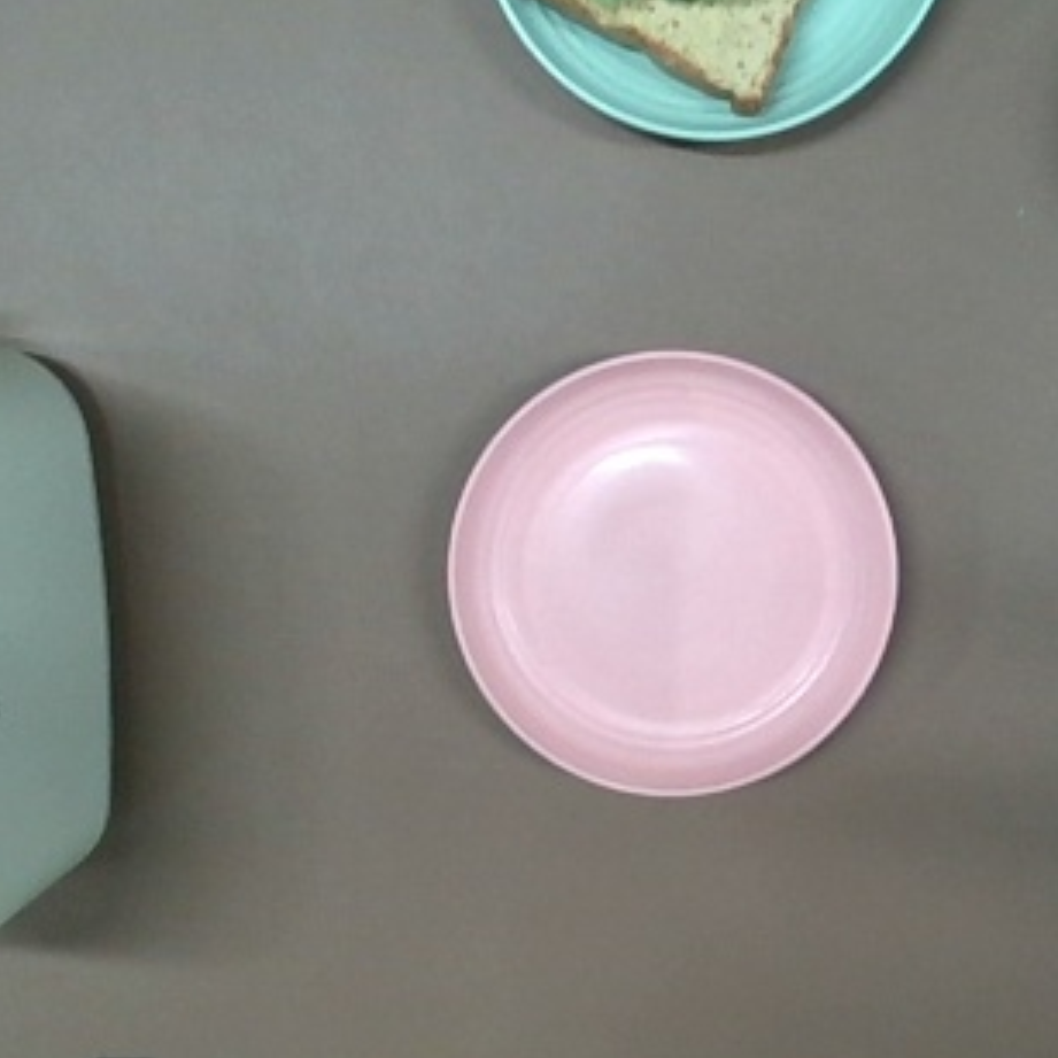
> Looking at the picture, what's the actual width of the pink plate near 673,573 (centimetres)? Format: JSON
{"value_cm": 20.0}
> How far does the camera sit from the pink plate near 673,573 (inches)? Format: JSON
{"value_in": 24.1}
